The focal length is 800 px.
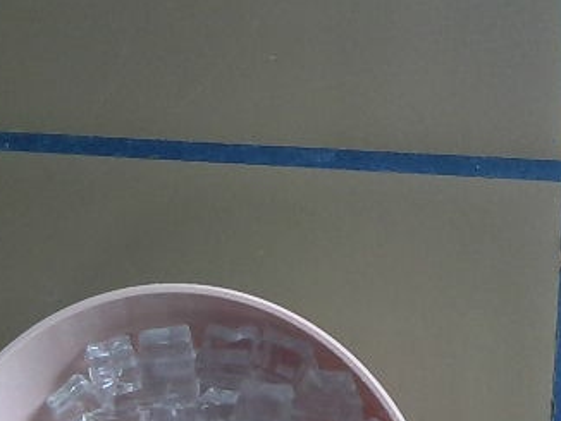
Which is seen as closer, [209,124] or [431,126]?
[431,126]

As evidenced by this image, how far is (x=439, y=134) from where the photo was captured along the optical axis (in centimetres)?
37.9

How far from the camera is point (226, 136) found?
1.337ft

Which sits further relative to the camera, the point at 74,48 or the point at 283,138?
the point at 74,48

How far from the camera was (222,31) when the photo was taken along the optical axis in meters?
0.413

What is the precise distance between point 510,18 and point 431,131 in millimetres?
67

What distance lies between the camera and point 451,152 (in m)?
0.377

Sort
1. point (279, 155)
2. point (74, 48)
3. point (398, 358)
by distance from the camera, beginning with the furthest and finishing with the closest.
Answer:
point (74, 48) > point (279, 155) > point (398, 358)

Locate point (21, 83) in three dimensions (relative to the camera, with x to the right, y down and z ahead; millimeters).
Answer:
(-134, -67, 440)

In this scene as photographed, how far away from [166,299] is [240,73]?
14.1cm

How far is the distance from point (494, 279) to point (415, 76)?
0.106 meters

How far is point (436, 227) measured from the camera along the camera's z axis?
1.232ft

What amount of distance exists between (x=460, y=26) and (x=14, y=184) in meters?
0.243

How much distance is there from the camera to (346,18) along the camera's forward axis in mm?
397

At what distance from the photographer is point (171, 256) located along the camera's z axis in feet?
1.343

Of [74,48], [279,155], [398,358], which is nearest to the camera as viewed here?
[398,358]

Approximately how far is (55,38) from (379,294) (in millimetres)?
217

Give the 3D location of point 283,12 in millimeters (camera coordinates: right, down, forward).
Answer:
(2, -100, 406)

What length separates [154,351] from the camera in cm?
35.1

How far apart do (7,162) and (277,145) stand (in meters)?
0.144

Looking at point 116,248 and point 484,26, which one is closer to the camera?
point 484,26

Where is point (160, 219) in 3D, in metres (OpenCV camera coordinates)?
(-0.059, 0.004, 0.413)

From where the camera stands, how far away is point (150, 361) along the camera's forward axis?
0.351 metres
